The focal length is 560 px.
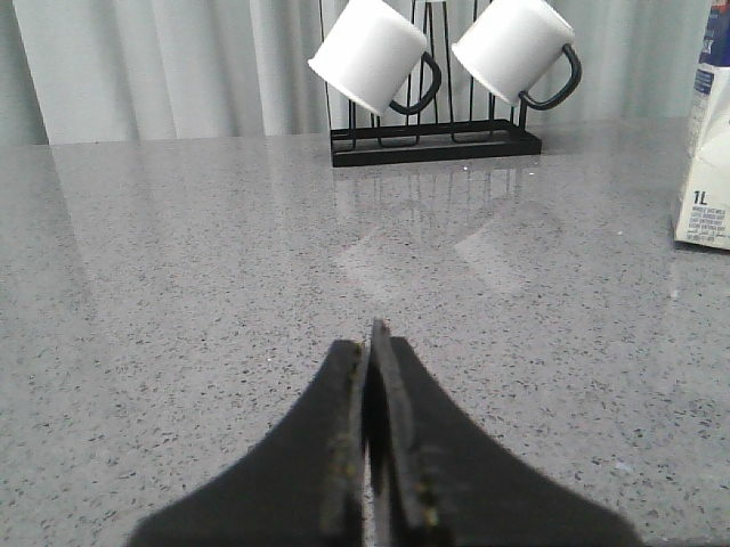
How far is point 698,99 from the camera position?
351 mm

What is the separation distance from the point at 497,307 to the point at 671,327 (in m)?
0.085

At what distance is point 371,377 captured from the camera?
4.40 inches

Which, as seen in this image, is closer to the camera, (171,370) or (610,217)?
(171,370)

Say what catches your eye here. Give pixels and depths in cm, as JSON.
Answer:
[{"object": "milk", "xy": [707, 160], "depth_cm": 34.0}]

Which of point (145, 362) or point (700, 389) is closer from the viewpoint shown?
point (700, 389)

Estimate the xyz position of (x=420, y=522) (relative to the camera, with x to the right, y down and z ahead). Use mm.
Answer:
(6, 30, 61)

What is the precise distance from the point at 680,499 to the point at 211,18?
28.24 inches

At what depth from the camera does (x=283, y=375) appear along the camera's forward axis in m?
0.263

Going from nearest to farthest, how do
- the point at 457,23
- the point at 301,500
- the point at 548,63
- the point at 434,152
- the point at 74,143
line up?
1. the point at 301,500
2. the point at 548,63
3. the point at 434,152
4. the point at 457,23
5. the point at 74,143

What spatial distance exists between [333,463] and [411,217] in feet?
1.263

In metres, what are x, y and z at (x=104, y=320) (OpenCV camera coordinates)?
(-0.149, 0.041, 0.321)

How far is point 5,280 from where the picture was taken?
0.376 metres

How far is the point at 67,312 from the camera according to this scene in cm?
33.1

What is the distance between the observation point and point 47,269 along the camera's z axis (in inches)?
15.37

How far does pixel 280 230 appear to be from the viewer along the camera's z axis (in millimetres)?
437

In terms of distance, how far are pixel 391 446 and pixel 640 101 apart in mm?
823

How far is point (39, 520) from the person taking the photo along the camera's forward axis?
0.637 ft
